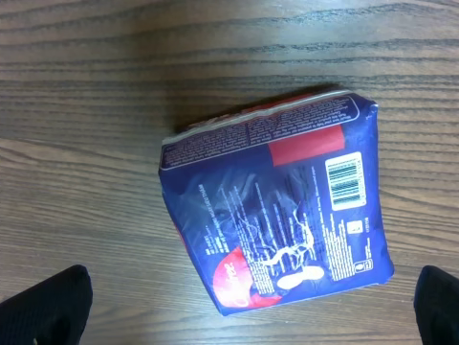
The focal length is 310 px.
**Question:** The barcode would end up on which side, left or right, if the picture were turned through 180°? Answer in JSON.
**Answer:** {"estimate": "left"}

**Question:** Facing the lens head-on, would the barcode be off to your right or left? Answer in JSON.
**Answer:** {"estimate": "left"}

